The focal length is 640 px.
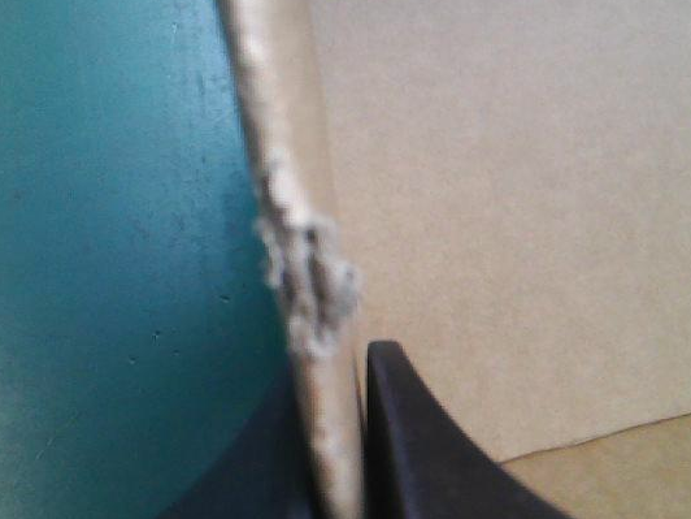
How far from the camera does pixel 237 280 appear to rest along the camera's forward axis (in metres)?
0.278

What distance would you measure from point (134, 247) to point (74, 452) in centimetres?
8.3

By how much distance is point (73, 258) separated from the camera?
267mm

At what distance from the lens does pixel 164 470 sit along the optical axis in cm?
26.6

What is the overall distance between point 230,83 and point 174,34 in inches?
1.30

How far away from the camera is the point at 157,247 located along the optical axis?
273 millimetres

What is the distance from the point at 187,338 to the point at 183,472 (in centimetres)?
5.3

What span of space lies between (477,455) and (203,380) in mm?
208

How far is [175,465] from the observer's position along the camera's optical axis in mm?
267

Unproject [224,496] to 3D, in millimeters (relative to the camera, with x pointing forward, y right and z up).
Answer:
(73, -13, -26)

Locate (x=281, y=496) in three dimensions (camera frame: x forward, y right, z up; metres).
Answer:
(0.074, -0.007, -0.026)

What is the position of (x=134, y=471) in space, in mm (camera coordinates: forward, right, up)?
(264, -84, -84)

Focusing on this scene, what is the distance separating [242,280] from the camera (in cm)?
27.9

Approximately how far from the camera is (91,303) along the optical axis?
0.267 m

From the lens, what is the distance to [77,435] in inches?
10.28

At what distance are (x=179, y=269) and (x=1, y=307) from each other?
7.0 centimetres

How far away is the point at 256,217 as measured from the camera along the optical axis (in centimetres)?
28.2

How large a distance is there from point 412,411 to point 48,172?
0.752ft
